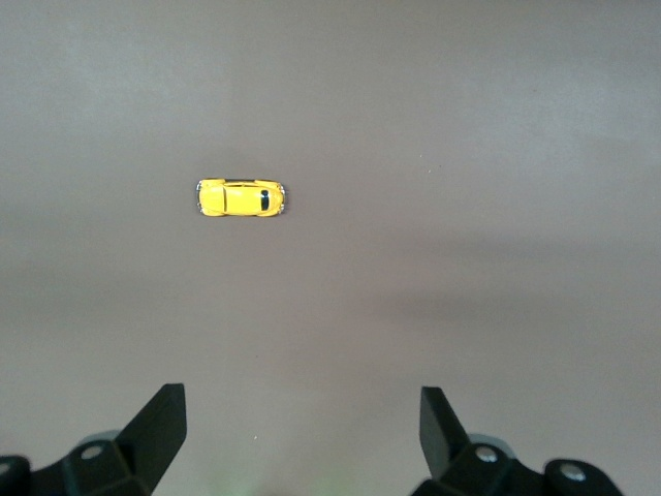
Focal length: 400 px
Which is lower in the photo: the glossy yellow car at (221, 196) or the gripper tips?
The gripper tips are lower in the photo.
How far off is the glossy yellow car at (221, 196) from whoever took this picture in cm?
Its depth is about 49.8 centimetres.
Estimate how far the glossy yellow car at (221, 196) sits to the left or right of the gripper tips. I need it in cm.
That's 12.5 centimetres left.
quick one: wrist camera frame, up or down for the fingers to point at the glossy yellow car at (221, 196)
Move up in the image.
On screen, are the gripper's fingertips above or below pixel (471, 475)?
The gripper's fingertips appear above pixel (471, 475) in the camera image.
